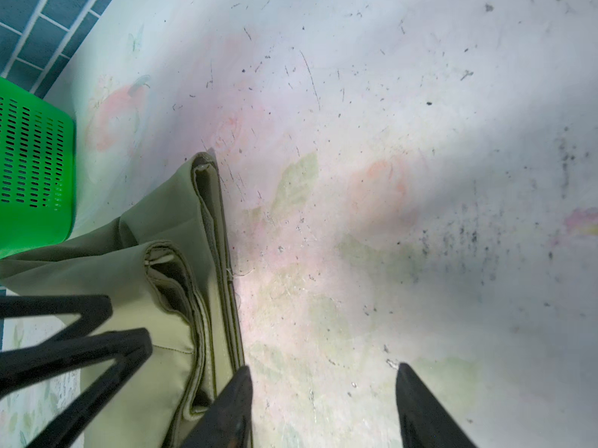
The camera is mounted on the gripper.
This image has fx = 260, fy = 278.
If arms enter from the left and right edges of the photo and the nearer arm always does the grasp, should the left arm take the olive cloth at x=154, y=260?
Yes
If this image were split down the middle into two tiles, which tile would hold the part of the olive cloth at x=154, y=260, right or left?
Left
If this photo were mirrored left to right, would the part of the green perforated basket at x=18, y=206 end up on the left half?
No
